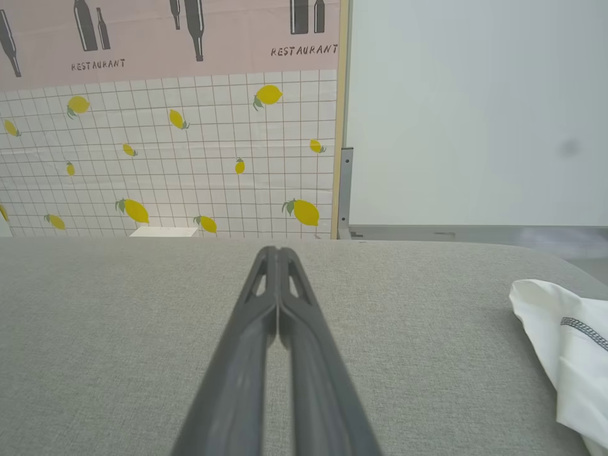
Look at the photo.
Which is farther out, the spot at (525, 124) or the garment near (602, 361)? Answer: spot at (525, 124)
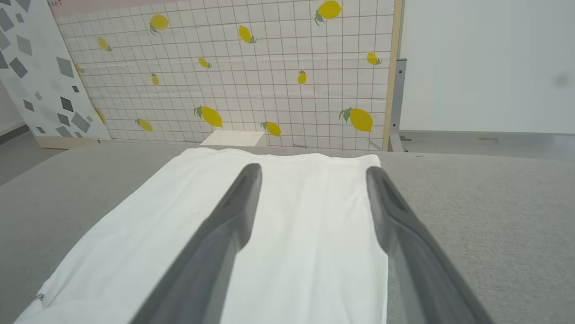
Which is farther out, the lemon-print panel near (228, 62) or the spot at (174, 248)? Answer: lemon-print panel near (228, 62)
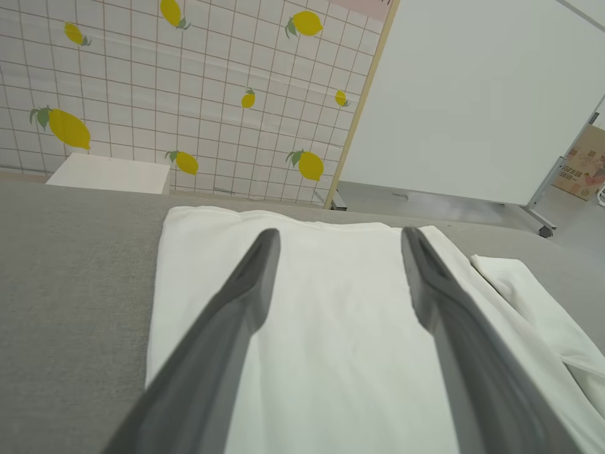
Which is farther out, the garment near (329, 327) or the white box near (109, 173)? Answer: white box
